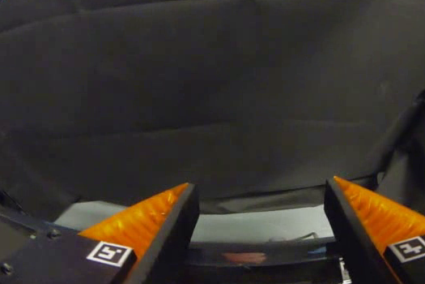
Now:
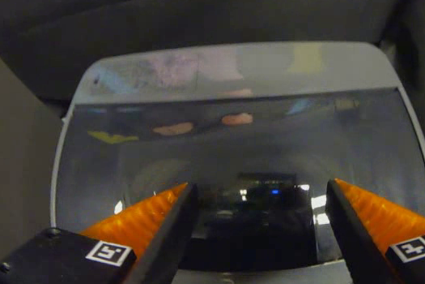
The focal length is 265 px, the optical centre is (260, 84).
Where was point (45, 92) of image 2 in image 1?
[59, 190]
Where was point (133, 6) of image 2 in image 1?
[148, 138]
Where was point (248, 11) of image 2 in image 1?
[264, 145]
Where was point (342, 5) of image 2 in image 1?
[356, 130]
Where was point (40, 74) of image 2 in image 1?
[54, 176]
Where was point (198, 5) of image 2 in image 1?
[214, 140]
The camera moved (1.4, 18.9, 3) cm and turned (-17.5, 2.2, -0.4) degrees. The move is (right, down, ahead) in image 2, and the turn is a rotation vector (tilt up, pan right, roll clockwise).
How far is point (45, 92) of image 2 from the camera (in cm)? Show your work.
Match in image 1: (59, 190)
Lens distortion: too large to triangulate
Estimated depth ≈ 75.2 cm
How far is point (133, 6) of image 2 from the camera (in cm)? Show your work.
Match in image 1: (148, 138)
Lens distortion: too large to triangulate
Estimated depth ≈ 59.0 cm
